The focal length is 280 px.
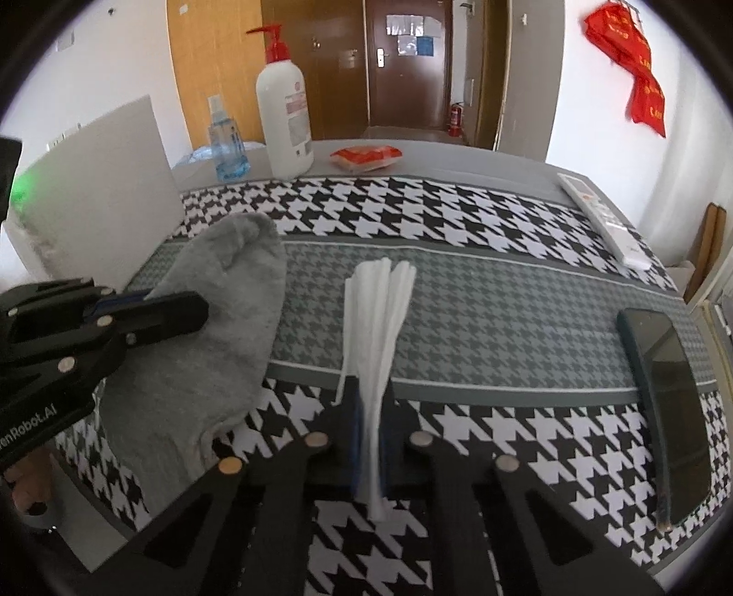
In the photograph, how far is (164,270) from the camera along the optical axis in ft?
0.68

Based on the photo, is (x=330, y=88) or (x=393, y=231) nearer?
(x=393, y=231)

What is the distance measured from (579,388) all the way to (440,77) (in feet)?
12.45

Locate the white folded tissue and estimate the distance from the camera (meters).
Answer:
[381,321], 0.127 meters

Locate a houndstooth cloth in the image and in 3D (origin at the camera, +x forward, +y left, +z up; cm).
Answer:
(457, 293), at (17.3, -5.8, 1.2)

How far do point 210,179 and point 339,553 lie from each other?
1.496 feet

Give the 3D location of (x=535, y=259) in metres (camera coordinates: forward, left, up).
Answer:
(0.193, -0.135, 0.042)

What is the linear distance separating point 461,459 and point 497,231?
205 millimetres

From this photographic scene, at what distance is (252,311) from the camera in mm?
135

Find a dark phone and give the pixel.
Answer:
(665, 389)

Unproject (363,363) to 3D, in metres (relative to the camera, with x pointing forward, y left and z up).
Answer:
(0.117, 0.001, -0.022)

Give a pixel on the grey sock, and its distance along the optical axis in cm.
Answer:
[216, 330], 11.8 cm

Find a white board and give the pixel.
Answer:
(97, 193)

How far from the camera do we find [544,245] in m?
0.21

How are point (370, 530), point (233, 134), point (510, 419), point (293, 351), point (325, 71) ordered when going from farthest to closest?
point (325, 71) → point (233, 134) → point (293, 351) → point (510, 419) → point (370, 530)

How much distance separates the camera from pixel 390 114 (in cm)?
296.8

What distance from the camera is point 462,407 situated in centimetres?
12.5

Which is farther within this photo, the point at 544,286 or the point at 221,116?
the point at 221,116

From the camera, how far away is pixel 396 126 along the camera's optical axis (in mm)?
3094

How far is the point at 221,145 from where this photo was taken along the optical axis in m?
0.29

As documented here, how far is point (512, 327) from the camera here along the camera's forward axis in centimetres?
15.4

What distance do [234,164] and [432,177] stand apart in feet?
0.87
